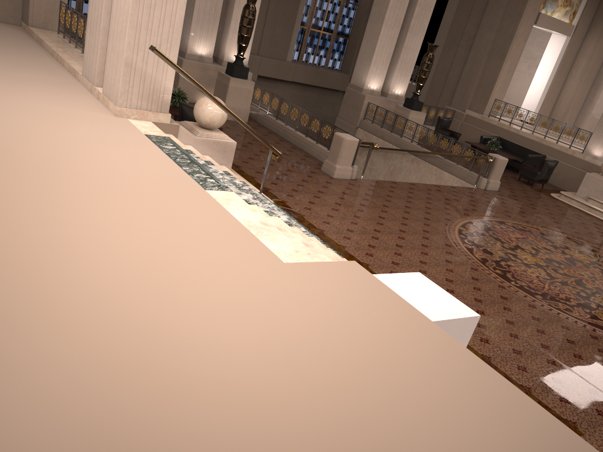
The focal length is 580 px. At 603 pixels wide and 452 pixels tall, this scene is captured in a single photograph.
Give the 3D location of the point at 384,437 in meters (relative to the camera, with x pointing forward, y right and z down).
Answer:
(2.96, 0.44, 1.11)

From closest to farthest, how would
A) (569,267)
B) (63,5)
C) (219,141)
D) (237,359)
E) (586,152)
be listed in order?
(237,359), (219,141), (569,267), (63,5), (586,152)

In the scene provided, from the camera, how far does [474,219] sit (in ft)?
38.0

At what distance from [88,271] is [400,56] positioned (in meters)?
16.0

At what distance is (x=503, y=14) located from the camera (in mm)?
19743

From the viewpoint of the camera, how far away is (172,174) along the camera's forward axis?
606 centimetres

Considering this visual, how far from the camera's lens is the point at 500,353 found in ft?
21.0

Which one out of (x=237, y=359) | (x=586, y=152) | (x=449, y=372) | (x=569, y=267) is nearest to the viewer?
(x=237, y=359)

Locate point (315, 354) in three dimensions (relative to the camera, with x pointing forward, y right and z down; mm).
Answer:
(3533, 86, 798)

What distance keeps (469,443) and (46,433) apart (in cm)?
216

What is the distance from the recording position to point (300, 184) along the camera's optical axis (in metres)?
10.5

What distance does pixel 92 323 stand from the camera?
322cm

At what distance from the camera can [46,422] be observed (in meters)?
2.43

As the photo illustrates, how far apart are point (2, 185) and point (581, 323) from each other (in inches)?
285

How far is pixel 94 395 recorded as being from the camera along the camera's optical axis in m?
2.67

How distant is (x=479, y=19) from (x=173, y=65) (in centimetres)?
1626

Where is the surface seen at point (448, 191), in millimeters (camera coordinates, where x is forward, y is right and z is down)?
(13168, 3292, -749)

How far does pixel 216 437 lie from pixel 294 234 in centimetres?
363

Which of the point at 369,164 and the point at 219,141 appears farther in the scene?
the point at 369,164

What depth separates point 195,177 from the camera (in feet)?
20.2

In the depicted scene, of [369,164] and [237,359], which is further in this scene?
[369,164]

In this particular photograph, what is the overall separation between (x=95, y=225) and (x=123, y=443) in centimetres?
234

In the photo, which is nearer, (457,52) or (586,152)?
(586,152)
